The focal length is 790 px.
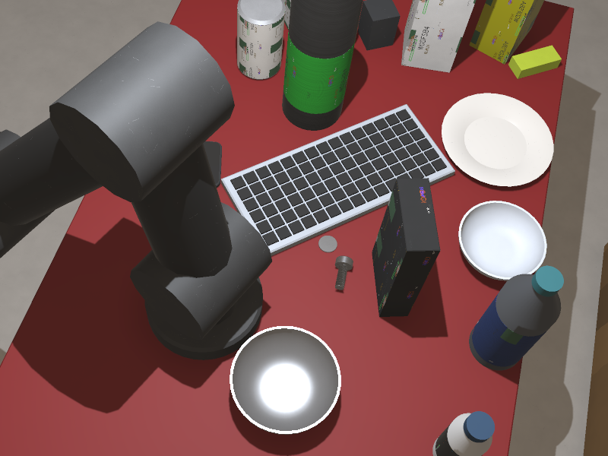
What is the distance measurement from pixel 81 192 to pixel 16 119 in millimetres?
1246

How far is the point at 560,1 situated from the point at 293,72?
1487 millimetres

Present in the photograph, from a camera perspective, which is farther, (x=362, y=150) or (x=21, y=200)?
(x=362, y=150)

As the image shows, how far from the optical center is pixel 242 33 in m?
1.102

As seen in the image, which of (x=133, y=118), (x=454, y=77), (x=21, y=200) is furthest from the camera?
(x=454, y=77)

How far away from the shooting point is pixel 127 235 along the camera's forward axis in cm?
103.4

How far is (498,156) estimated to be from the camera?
3.729 ft

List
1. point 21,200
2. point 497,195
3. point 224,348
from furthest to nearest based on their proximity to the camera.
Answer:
point 497,195 → point 224,348 → point 21,200

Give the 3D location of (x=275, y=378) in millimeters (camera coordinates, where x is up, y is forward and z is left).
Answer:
(-181, 952, 34)

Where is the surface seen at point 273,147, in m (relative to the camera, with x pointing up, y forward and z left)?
(0.115, 1.119, 0.044)

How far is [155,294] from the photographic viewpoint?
2.856ft

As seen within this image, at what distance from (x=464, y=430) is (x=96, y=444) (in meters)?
0.414

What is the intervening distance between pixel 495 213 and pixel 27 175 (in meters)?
0.610

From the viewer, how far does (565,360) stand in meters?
1.724

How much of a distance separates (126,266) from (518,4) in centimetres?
66.0

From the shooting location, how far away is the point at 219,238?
819mm

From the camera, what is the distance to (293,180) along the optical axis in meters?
1.075

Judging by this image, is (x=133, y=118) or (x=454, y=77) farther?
(x=454, y=77)

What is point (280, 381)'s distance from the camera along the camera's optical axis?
951mm

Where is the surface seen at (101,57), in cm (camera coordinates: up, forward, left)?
(43.9, 202.9, 52.1)

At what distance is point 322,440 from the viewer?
3.033 feet

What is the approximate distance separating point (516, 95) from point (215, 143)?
18.28 inches

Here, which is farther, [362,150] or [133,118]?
[362,150]
